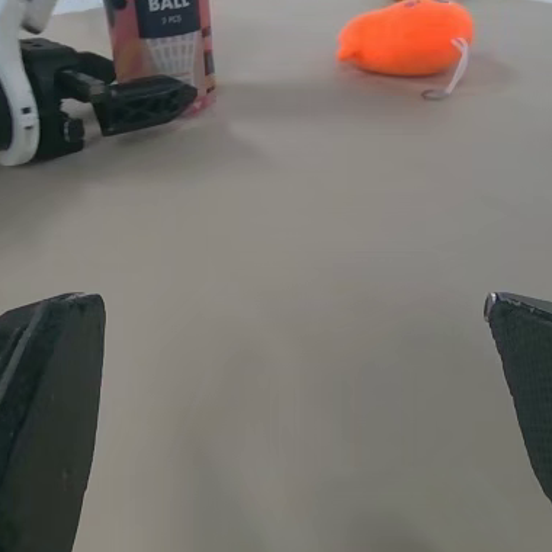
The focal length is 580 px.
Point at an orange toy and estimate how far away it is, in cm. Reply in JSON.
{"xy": [419, 37], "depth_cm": 40.2}
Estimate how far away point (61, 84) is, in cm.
32.9
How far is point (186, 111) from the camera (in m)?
0.381
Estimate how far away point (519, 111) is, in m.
0.361
